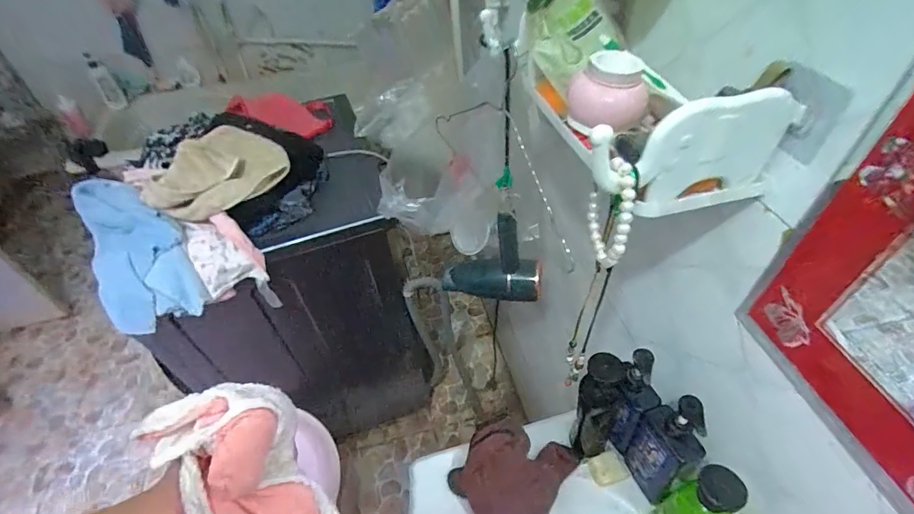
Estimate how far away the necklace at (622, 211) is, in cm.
34.7
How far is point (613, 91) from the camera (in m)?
0.393
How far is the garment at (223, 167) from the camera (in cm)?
88.2
